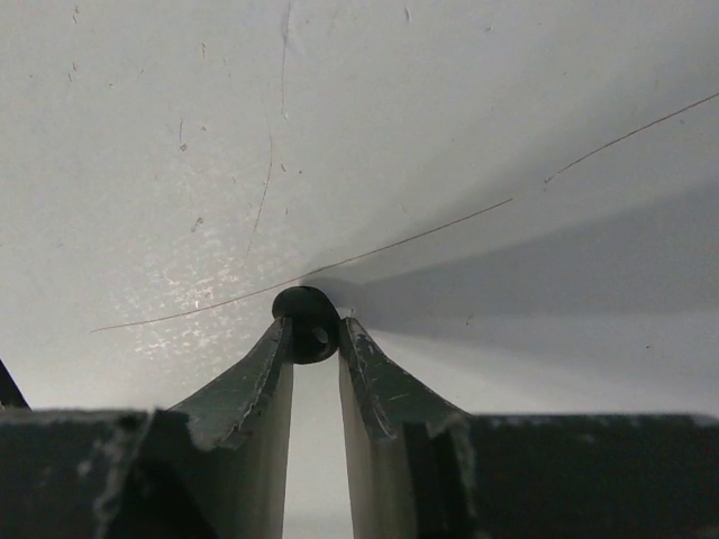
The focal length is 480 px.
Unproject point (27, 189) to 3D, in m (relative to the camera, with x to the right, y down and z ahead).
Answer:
(-0.140, -0.034, 0.191)

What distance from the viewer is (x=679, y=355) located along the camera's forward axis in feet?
0.41

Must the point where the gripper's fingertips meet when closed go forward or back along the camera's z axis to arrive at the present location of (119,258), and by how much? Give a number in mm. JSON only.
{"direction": "forward", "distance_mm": 37}

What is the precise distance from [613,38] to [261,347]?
0.10 meters

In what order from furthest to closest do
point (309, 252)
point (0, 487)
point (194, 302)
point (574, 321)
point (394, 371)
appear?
1. point (194, 302)
2. point (309, 252)
3. point (574, 321)
4. point (394, 371)
5. point (0, 487)

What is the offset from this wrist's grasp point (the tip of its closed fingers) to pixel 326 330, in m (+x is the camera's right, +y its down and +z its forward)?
(0.003, 0.001, 0.003)

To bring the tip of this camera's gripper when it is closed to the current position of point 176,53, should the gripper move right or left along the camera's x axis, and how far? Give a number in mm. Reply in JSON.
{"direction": "left", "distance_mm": 42}

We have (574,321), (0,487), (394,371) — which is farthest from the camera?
(574,321)

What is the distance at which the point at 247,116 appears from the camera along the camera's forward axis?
14.1 centimetres

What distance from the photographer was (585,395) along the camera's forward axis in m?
0.14

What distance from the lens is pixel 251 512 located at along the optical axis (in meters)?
0.06

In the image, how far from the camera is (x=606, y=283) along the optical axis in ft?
0.40

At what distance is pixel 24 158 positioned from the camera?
0.18 meters

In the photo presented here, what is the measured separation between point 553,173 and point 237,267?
0.10m

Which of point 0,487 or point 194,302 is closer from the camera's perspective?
point 0,487

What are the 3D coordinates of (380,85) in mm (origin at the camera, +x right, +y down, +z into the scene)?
(5, -47, 124)

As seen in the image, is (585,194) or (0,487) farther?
(585,194)

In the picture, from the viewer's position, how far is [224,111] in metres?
0.14

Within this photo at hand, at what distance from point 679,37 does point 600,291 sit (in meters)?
0.06

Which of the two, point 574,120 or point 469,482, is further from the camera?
point 574,120

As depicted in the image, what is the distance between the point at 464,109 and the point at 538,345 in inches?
2.59

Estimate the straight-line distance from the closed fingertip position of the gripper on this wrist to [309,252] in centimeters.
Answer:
2.3

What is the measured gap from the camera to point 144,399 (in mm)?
217

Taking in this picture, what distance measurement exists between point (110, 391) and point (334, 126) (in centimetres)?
17.7

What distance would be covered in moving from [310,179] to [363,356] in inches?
2.33

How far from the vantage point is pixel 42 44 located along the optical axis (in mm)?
159

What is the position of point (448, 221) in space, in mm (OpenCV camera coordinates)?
(23, -13, 132)
